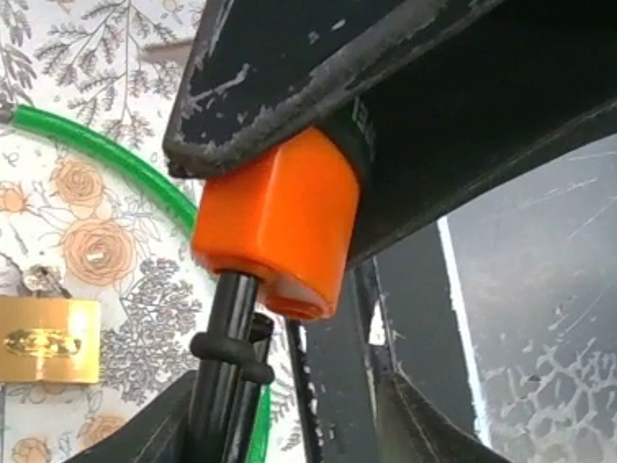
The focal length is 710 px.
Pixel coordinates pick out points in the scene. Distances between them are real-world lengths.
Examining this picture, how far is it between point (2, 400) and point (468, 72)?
0.996ft

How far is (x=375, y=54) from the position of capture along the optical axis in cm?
10.3

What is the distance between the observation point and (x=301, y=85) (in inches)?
4.10

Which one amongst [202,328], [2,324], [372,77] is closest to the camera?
[372,77]

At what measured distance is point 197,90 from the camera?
0.110 meters

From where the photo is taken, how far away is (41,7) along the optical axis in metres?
0.428

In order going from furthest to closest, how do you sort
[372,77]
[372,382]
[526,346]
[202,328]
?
[526,346] → [372,382] → [202,328] → [372,77]

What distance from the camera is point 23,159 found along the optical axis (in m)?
0.397

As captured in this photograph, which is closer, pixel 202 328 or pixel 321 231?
pixel 321 231

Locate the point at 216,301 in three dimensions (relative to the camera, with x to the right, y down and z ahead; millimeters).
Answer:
(-15, 11, 113)

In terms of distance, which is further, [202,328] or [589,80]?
[202,328]

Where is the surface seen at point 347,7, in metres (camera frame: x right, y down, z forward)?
(0.006, -0.032, 0.104)

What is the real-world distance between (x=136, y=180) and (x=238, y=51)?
0.322 m

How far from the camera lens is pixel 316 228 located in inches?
4.67

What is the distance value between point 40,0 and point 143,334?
0.684 feet

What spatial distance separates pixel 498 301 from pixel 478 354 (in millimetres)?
44

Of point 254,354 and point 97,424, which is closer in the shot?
point 254,354

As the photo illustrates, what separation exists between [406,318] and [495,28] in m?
0.334

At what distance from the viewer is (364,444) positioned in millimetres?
433

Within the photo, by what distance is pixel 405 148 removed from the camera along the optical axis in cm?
15.0

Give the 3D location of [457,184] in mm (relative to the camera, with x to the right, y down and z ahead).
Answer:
(30, -9, 144)

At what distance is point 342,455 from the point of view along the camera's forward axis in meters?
0.425

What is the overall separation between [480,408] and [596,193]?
220mm
